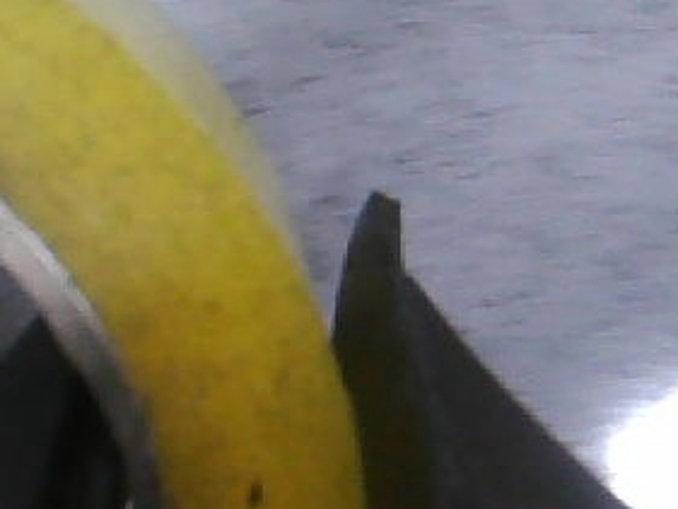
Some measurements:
Estimate depth: the surface at (563, 141). [inches] Number only. -> 10.5
Please report the distance between the lens and the surface at (474, 454). [inches] Number only. -> 3.4
I want to know how far the surface at (599, 435) is from the camera. [inches] Number only. -> 10.4
the depth at the surface at (249, 314) (inches)? Number only. -> 3.7
The surface at (474, 454) and the surface at (563, 141): distance (inches)? Number only. -> 7.5
Would you say the surface at (437, 464) sits under 8 in away from the camera? (Y/N) -> Y.
Let me check the distance from the surface at (442, 71) to the surface at (437, 464). [inches] Number only. -> 7.6
